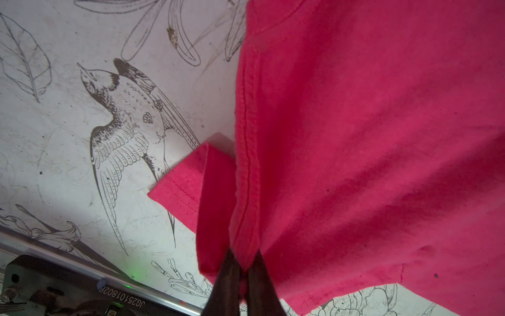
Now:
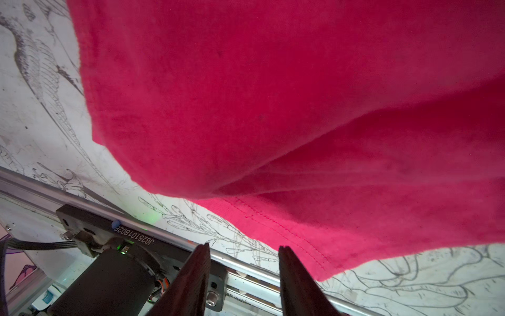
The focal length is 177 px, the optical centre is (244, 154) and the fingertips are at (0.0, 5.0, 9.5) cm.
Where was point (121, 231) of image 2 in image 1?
[107, 293]
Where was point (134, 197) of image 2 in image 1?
[147, 260]
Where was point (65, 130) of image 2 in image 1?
[105, 192]
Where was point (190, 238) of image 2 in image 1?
[188, 300]
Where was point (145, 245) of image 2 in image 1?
[137, 308]
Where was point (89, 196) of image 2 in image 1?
[78, 251]
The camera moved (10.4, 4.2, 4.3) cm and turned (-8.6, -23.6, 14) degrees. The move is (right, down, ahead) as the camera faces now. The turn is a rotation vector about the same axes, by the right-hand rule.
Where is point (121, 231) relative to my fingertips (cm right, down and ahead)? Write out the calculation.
Match in image 1: (107, 293)
Lens distortion: small
Without the rotation = (107, 293) rotated by (8.6, 23.6, -14) degrees = (230, 252)
Disparity in x = 230 - 121 = 109 px
Pixels from centre = 230 - 244 = -14 px
Depth = (focal length * move right - pixels from centre * move ahead) / disparity = (177 * 10.4 - (-14) * 4.3) / 109 = (1840.8 - (-60.2)) / 109 = 1901 / 109 = 17.4 cm
Right of the camera ~ -12.1 cm
Down from the camera ~ 7.1 cm
Offset = (right, down, depth) - fingertips = (-12.1, 7.1, 17.4) - (0.0, 5.0, 9.5) = (-12.1, 2.1, 7.9) cm
Is that point where the fingertips would close? no
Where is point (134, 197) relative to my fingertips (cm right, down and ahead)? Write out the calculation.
Match in image 1: (147, 260)
Lens distortion: small
Without the rotation = (147, 260) rotated by (8.6, 23.6, -14) degrees = (251, 227)
Disparity in x = 251 - 134 = 117 px
Pixels from centre = 251 - 244 = 7 px
Depth = (focal length * move right - pixels from centre * move ahead) / disparity = (177 * 10.4 - 7 * 4.3) / 117 = (1840.8 - 30.1) / 117 = 1810.7 / 117 = 15.5 cm
Right of the camera ~ -9.6 cm
Down from the camera ~ 3.5 cm
Offset = (right, down, depth) - fingertips = (-9.6, 3.5, 15.5) - (0.0, 5.0, 9.5) = (-9.6, -1.5, 6.0) cm
Is that point where the fingertips would close? no
